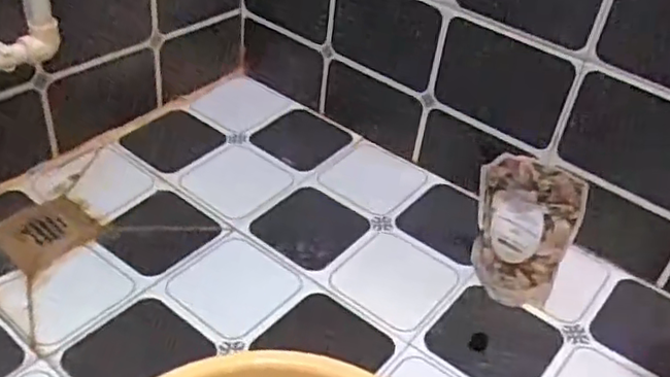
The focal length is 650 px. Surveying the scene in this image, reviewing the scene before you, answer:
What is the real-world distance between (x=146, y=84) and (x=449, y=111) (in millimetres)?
503

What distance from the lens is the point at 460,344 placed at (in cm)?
78.5

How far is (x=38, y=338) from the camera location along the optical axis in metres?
0.761

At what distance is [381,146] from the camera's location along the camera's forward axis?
42.42 inches

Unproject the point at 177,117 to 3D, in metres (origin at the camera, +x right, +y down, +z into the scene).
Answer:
(-0.267, -0.120, 1.107)

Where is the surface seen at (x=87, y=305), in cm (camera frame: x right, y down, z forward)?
(-30.3, 14.3, 79.9)

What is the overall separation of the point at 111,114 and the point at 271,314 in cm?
47.9

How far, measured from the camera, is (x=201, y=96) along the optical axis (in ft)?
3.774

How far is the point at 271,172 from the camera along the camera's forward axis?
1022 millimetres

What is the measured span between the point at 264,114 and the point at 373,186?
282 mm

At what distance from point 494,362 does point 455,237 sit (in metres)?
0.209

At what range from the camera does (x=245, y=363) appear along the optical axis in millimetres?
601

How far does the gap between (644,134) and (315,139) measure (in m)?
0.529

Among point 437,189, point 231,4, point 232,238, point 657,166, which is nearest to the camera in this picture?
point 657,166

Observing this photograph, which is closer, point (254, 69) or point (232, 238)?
point (232, 238)

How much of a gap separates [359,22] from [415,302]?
1.438ft

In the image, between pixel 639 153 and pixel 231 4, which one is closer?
pixel 639 153

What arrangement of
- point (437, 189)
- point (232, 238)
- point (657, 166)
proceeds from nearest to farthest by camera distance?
point (657, 166) < point (232, 238) < point (437, 189)

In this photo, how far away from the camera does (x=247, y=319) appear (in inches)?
31.54

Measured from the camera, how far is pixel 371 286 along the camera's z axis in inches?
33.56

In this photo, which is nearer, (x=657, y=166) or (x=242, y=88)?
(x=657, y=166)

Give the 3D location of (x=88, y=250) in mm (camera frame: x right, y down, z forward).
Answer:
(-329, 83, 869)

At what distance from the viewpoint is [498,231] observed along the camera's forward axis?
0.803 meters
